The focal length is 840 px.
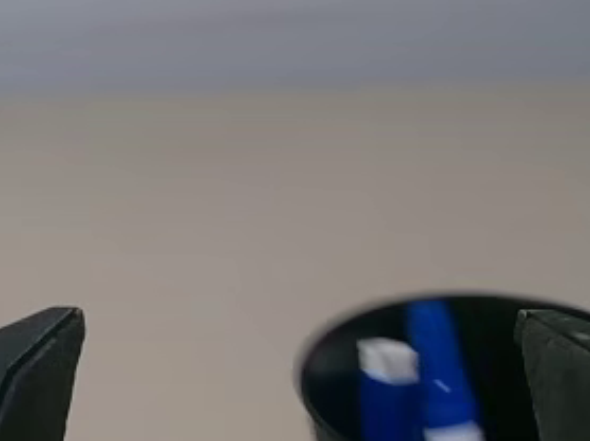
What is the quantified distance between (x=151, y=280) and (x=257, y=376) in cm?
13.9

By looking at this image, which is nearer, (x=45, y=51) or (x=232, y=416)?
(x=232, y=416)

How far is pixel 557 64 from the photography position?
55.79 inches

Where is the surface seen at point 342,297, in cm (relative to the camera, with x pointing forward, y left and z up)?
(49.5, -2.7, -4.5)

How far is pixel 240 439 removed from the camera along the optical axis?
361mm

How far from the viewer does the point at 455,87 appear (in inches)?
41.76

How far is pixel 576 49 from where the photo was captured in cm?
140.8

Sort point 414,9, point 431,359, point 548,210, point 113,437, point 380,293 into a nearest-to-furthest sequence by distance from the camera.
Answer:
1. point 431,359
2. point 113,437
3. point 380,293
4. point 548,210
5. point 414,9

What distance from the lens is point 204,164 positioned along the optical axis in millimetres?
775

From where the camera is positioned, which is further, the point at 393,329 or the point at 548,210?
the point at 548,210

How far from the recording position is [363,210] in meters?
0.639

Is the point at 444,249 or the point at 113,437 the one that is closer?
the point at 113,437

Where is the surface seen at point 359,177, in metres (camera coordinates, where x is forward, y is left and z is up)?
(0.723, -0.054, 0.037)

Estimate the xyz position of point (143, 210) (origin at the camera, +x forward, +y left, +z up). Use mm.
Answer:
(653, 120, 8)

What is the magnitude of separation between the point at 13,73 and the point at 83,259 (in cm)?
94.3

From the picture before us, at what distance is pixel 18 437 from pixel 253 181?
2.054 ft

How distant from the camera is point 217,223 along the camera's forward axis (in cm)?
62.1

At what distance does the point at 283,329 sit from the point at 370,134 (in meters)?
0.434

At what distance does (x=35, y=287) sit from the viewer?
51.7 centimetres

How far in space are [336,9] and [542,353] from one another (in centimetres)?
129.6

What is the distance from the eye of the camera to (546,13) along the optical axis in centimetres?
138.2

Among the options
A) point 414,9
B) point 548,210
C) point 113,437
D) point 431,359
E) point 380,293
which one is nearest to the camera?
point 431,359

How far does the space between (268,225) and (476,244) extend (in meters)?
0.147
